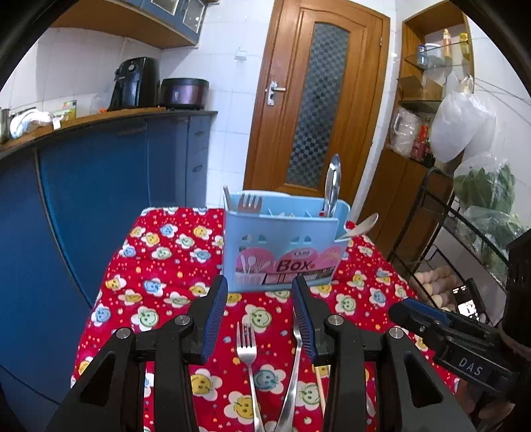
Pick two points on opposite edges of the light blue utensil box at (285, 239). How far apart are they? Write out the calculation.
Physical size ≈ 14.1 cm
Edges: (285, 289), (286, 196)
Apparent size = √((286 − 285)² + (289 − 196)²) = 93 px
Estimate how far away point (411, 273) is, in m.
0.43
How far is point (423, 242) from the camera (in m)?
0.68
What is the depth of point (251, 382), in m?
0.18
